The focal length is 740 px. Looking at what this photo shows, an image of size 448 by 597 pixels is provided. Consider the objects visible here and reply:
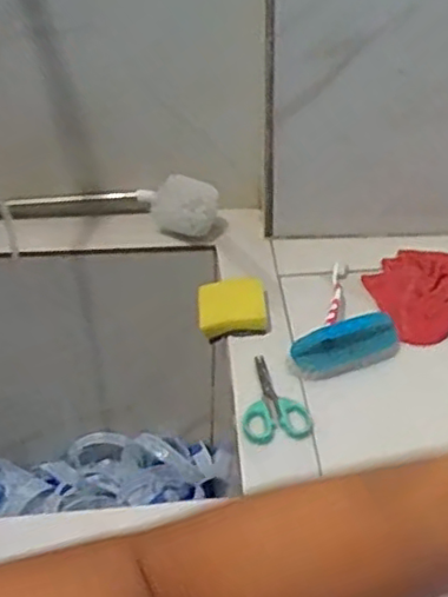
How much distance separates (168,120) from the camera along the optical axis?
1009 millimetres

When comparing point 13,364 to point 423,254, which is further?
point 13,364

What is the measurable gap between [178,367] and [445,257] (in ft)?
1.399

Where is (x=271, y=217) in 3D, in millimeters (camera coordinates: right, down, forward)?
(62, -103, 956)

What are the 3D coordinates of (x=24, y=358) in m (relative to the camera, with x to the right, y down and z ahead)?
(-0.280, 0.087, 1.079)

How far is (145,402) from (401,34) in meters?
0.634

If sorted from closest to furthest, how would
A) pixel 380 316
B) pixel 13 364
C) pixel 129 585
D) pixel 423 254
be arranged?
1. pixel 129 585
2. pixel 380 316
3. pixel 423 254
4. pixel 13 364

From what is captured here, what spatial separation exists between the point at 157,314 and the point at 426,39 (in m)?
0.493

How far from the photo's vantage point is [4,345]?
1.065 meters

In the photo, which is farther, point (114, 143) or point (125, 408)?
point (125, 408)

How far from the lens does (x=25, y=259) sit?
0.962 m

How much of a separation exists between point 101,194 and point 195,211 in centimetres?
14.1

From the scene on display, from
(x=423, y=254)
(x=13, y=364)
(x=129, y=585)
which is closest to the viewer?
(x=129, y=585)

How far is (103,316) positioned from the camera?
3.417ft

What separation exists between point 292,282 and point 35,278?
0.334m

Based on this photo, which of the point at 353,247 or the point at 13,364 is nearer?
the point at 353,247

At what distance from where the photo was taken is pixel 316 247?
95.8 cm

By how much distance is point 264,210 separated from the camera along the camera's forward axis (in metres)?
0.962

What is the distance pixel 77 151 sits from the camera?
998 millimetres

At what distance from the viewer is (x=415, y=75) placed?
33.36 inches

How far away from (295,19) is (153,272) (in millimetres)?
365

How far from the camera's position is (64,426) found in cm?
114.6

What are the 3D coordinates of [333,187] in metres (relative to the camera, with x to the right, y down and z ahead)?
(0.137, -0.137, 0.929)
